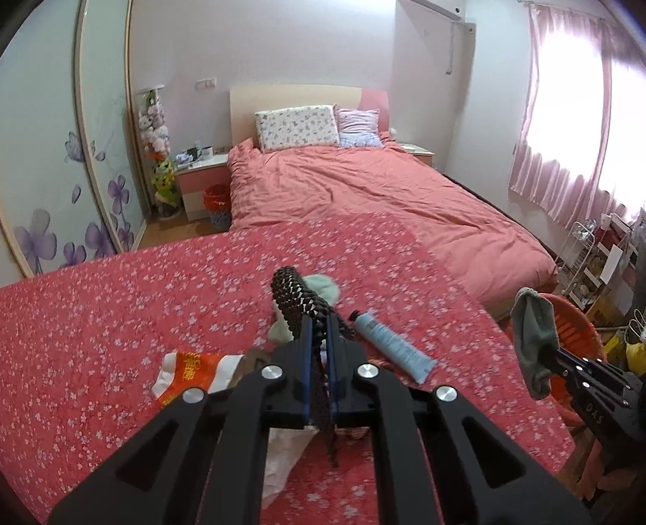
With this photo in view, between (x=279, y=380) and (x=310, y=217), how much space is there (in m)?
0.949

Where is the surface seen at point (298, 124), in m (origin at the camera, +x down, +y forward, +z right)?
(-1.091, 1.796, -0.193)

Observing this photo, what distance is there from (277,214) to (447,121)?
2687 mm

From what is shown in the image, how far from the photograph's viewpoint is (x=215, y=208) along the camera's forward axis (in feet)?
5.432

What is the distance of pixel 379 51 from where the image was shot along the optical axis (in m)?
1.764

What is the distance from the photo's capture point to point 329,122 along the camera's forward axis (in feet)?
6.178

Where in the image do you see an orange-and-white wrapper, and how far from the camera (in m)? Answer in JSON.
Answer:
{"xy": [189, 374], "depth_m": 0.202}

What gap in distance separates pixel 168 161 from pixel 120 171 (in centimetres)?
43.1

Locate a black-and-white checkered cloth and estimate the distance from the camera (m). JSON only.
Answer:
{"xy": [296, 298], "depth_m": 0.154}

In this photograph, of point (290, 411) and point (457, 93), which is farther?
point (457, 93)

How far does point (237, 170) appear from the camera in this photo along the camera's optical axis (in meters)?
1.456

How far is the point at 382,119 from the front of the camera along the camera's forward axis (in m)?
2.126

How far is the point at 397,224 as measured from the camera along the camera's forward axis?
503 millimetres

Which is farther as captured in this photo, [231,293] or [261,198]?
[261,198]

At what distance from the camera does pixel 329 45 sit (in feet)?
5.338

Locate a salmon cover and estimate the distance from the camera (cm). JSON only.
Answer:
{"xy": [362, 187], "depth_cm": 132.2}

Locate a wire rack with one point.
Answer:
(585, 260)

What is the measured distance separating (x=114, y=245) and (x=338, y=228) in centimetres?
158.4

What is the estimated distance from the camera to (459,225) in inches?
41.48

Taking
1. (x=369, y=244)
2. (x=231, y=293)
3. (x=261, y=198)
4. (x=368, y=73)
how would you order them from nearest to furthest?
(x=231, y=293) → (x=369, y=244) → (x=261, y=198) → (x=368, y=73)

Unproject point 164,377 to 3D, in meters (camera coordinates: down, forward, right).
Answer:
(0.114, 0.197, -0.156)

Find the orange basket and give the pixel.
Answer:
(577, 326)
